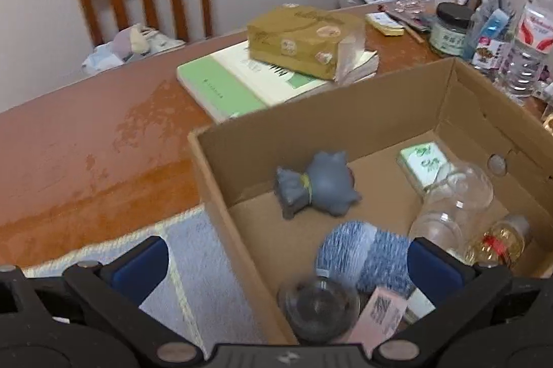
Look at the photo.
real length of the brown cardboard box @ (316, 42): 6.1 in.
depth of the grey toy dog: 13.2 in.
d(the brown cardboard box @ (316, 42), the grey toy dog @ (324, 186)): 7.6 in.
